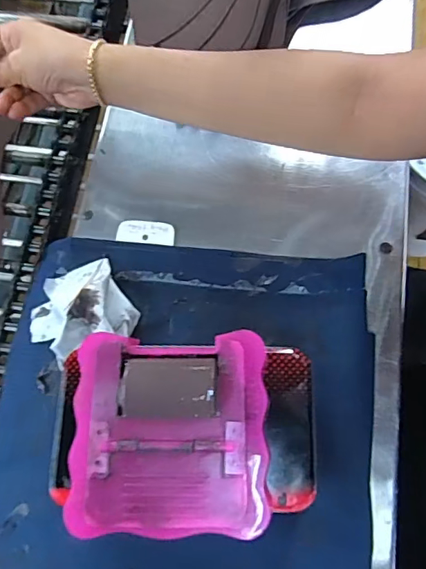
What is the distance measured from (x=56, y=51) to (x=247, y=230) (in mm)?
214

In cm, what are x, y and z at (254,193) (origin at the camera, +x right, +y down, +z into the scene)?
(3.8, -8.5, 45.2)

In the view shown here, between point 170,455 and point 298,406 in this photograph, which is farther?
point 298,406

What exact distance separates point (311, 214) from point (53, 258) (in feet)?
0.788

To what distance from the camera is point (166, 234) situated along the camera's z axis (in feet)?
1.460

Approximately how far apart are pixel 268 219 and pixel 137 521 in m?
0.275

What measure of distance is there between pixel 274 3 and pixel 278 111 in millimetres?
185

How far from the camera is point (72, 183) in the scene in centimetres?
49.4

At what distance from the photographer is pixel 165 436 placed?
273 mm

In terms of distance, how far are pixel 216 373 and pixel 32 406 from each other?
20.1 centimetres

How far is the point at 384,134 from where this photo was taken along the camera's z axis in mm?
354

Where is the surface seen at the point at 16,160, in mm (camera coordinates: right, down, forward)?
(-199, -126, 499)

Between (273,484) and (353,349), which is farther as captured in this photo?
(353,349)

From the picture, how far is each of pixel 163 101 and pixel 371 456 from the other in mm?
326

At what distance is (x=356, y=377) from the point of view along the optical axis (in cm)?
39.7

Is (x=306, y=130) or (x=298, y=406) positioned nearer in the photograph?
(x=298, y=406)

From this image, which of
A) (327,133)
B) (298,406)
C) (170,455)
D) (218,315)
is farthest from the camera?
(218,315)

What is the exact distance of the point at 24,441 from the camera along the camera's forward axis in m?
0.399

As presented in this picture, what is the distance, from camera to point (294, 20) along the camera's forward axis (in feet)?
1.620

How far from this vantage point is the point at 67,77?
1.285 ft

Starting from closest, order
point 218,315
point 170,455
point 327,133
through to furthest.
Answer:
point 170,455 < point 327,133 < point 218,315

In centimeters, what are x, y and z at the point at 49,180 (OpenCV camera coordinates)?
(-16.5, -10.6, 49.6)

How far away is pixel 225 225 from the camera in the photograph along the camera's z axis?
1.463 feet
